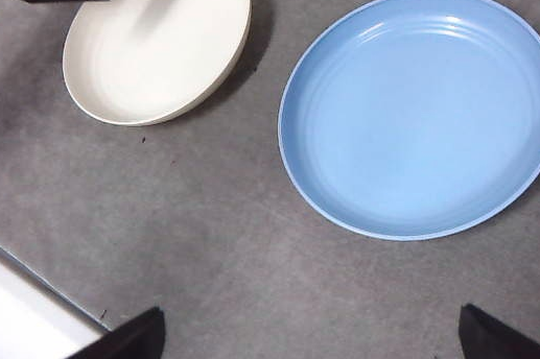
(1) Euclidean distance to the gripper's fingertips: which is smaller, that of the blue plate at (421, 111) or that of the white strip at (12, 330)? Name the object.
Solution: the blue plate
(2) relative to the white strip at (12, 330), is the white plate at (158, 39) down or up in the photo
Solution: up
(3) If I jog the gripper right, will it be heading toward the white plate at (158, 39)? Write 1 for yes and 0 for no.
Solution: 0
